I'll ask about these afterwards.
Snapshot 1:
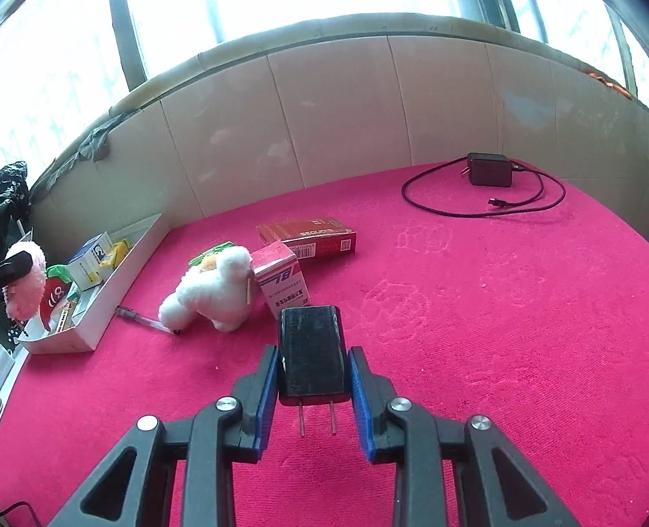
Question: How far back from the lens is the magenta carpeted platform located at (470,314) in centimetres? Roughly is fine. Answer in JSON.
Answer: {"answer_cm": 17}

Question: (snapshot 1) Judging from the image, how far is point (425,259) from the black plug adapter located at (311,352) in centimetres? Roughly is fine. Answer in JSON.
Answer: {"answer_cm": 16}

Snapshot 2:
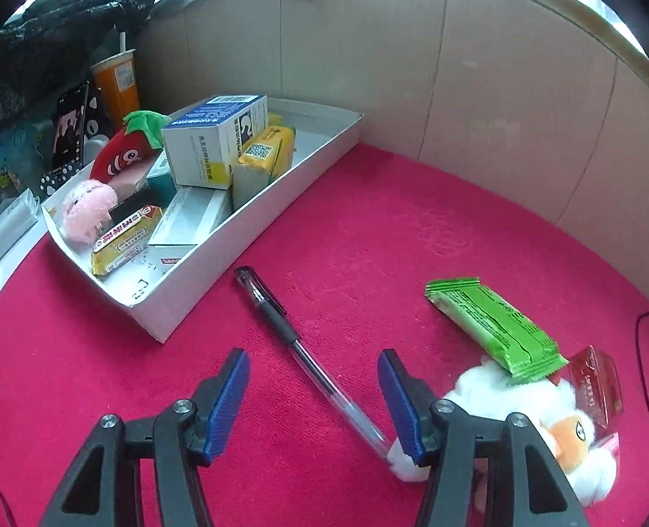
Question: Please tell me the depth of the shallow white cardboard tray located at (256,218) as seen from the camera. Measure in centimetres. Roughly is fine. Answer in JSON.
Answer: {"answer_cm": 17}

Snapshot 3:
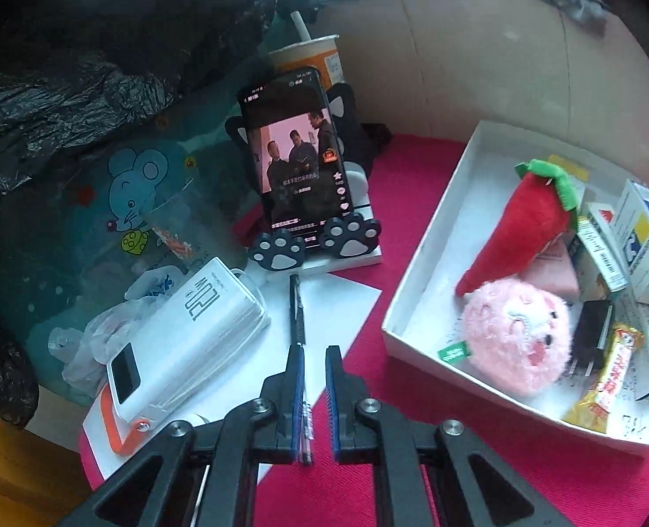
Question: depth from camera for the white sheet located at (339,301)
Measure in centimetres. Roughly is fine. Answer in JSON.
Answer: {"answer_cm": 20}

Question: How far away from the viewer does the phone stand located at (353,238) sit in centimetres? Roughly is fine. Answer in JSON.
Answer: {"answer_cm": 20}

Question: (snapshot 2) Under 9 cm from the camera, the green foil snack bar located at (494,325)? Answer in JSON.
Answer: {"answer": false}

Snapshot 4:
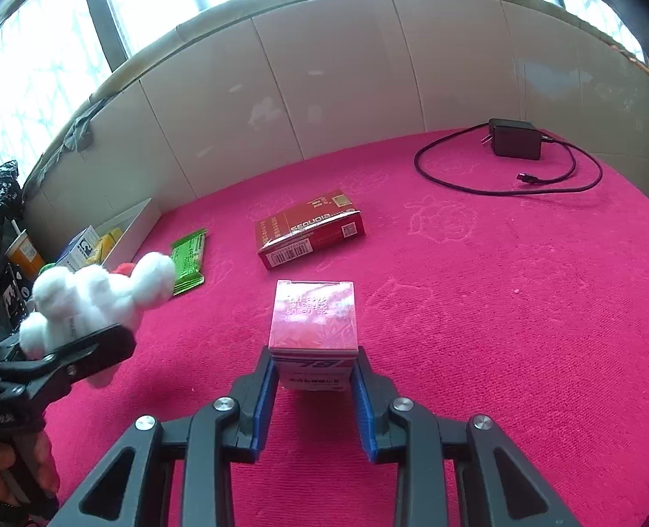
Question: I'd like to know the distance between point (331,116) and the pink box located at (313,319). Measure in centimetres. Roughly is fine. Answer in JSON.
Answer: {"answer_cm": 35}

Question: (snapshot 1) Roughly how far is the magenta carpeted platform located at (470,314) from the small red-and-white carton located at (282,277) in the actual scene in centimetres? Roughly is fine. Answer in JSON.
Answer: {"answer_cm": 14}

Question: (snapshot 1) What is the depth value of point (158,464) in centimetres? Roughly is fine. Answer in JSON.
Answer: {"answer_cm": 5}

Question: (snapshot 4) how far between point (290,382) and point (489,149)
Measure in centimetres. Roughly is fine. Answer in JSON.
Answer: {"answer_cm": 35}

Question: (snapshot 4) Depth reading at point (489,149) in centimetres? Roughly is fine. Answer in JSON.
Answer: {"answer_cm": 28}

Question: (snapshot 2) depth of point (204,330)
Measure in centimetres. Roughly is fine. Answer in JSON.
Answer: {"answer_cm": 14}

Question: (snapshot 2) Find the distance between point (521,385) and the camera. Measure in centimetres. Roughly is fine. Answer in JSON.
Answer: {"answer_cm": 9}

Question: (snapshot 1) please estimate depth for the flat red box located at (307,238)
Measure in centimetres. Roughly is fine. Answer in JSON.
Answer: {"answer_cm": 24}

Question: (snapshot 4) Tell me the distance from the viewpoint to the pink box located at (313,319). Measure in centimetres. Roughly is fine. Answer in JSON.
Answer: {"answer_cm": 10}

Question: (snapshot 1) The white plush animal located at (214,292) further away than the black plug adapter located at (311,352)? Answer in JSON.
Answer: {"answer": true}

